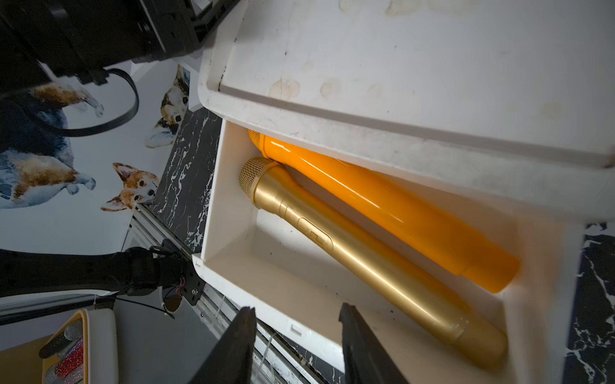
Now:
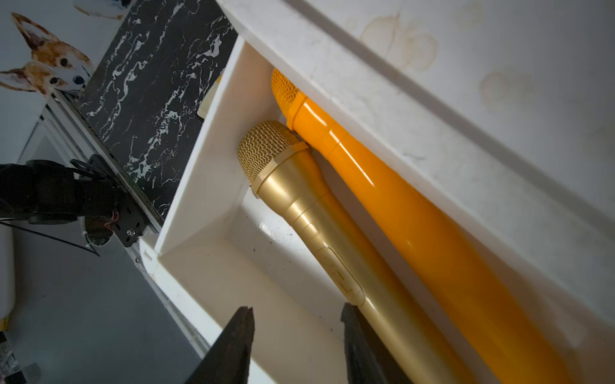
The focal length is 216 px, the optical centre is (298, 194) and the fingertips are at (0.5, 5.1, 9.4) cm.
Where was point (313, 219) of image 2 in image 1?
[288, 203]
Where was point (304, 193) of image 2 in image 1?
[279, 190]
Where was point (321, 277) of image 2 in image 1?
[318, 255]
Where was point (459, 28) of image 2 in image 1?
[305, 72]
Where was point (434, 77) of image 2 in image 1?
[300, 97]
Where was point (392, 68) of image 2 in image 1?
[284, 101]
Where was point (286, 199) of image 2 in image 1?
[271, 199]
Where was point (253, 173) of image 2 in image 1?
[247, 189]
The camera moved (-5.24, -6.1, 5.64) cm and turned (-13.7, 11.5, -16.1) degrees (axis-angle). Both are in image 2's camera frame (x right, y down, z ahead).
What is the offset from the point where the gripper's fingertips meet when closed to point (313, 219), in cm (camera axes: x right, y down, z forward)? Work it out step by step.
In image 1: (288, 203)
Lens distortion: small
With the camera's turn undone = (288, 203) rotated by (13.7, -11.5, 16.1) degrees = (249, 141)
Shift in y = 141 - 219 = -78 px
Pixels from centre = 141 - 194 = -53 px
Depth = (focal length * move down - pixels from centre * move ahead) / shift = (216 * (-6.1) - (-53) * 5.64) / (-78) = (-1317.6 - (-298.92)) / (-78) = -1018.68 / (-78) = 13.1 cm
Right of the camera = (x - centre x) * depth / focal length = (313 - 298) * 13.1 / 216 = 0.9 cm
Down from the camera = (y - centre y) * depth / focal length = (219 - 194) * 13.1 / 216 = 1.5 cm
Offset = (right, down, depth) - fingertips = (0.9, 1.5, 13.1) - (0.5, 5.1, 9.4) = (0.4, -3.6, 3.7) cm
Is that point where the fingertips would close? no
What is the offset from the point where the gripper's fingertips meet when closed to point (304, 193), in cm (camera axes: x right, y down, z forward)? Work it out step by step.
In image 1: (279, 190)
Lens distortion: small
With the camera's turn undone = (279, 190) rotated by (13.7, -11.5, 16.1) degrees = (242, 124)
Shift in y = 124 - 193 = -69 px
Pixels from centre = 124 - 194 = -70 px
Depth = (focal length * move down - pixels from centre * move ahead) / shift = (216 * (-6.1) - (-70) * 5.64) / (-69) = (-1317.6 - (-394.8)) / (-69) = -922.8 / (-69) = 13.4 cm
Right of the camera = (x - centre x) * depth / focal length = (304 - 298) * 13.4 / 216 = 0.4 cm
Down from the camera = (y - centre y) * depth / focal length = (193 - 194) * 13.4 / 216 = -0.1 cm
Offset = (right, down, depth) - fingertips = (0.4, -0.1, 13.4) - (0.5, 5.1, 9.4) = (-0.1, -5.2, 4.0) cm
Is that point where the fingertips would close? no
